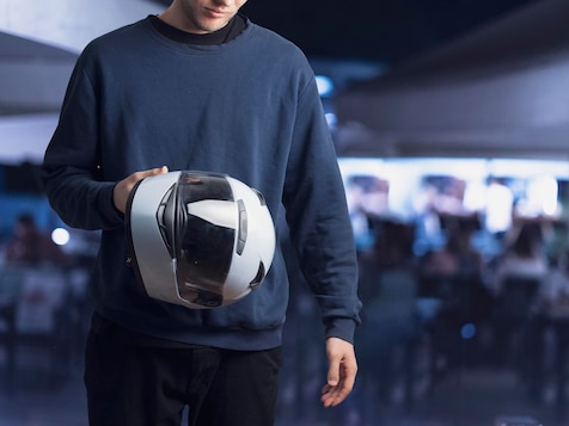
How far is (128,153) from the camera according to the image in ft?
6.26

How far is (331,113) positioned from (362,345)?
1.86 m

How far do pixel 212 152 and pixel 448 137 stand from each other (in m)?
6.78

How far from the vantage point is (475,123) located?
21.0 feet

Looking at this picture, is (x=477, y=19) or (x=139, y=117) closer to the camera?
(x=139, y=117)

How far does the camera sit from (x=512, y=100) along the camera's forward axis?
6.00 metres

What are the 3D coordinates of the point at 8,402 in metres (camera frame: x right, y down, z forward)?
(-1.70, 1.17, 7.36)

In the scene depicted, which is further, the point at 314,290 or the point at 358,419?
the point at 358,419

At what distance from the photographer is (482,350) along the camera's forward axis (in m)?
9.43

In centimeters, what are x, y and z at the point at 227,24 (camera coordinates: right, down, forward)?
(-9, -31, 196)

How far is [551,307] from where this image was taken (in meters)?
8.72

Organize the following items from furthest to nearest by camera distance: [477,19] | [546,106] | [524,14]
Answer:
[477,19], [524,14], [546,106]

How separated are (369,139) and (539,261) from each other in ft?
6.25

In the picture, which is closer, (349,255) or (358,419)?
(349,255)

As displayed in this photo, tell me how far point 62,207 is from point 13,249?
8779 millimetres

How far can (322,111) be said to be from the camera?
6.67 feet

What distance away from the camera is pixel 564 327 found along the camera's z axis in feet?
26.3

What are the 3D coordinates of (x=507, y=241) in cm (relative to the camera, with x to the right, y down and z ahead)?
(246, 32, 1309)

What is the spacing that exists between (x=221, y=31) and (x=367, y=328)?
17.6 feet

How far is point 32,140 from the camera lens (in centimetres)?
945

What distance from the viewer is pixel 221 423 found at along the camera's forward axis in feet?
6.23

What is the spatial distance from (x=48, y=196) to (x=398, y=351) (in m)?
6.01

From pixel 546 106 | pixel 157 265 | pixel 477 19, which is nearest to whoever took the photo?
pixel 157 265
